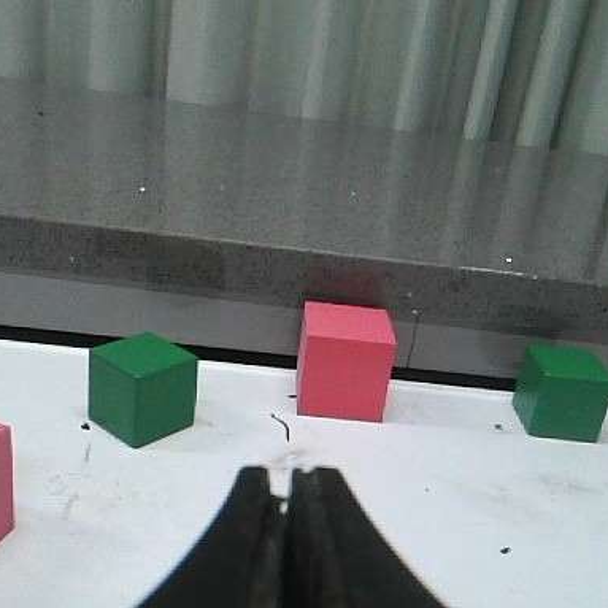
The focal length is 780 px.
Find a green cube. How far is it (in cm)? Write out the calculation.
Position in the image: (143, 380)
Endpoints: (143, 334), (143, 445)
Size in pixels = 445 − 334 = 111 px
Physical size ≈ 7.0 cm
Depth = focal length × physical size / size in pixels = 780 × 7.0 / 111 = 49.2 cm
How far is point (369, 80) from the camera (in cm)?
113.9
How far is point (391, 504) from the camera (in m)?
0.446
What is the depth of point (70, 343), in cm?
58.8
